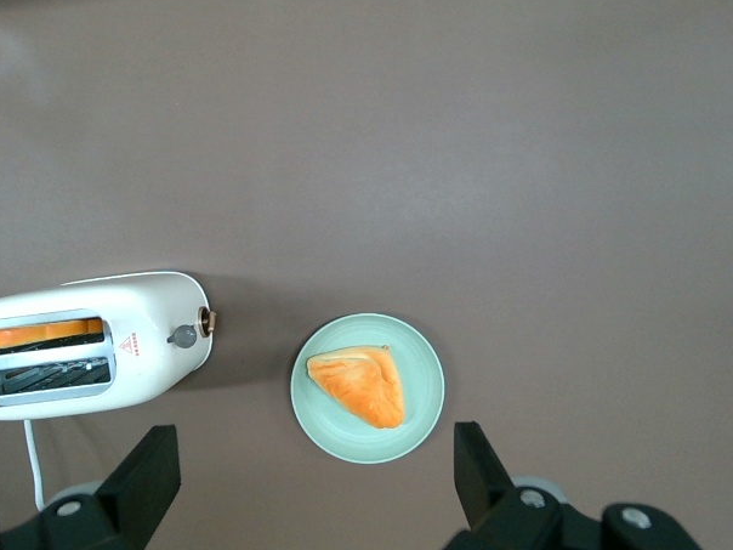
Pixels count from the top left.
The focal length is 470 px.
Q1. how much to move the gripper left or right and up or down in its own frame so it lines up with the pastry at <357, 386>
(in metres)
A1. Right 0.017 m and down 0.159 m.

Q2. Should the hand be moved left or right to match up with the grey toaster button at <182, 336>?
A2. Left.

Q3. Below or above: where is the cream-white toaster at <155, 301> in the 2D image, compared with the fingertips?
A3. Above.

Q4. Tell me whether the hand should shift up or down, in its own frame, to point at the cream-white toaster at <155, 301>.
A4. Down.

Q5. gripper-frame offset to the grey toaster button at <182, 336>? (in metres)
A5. Left 0.165 m, down 0.068 m and forward 0.321 m.

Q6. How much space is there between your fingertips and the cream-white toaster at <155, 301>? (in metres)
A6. 0.383 m.

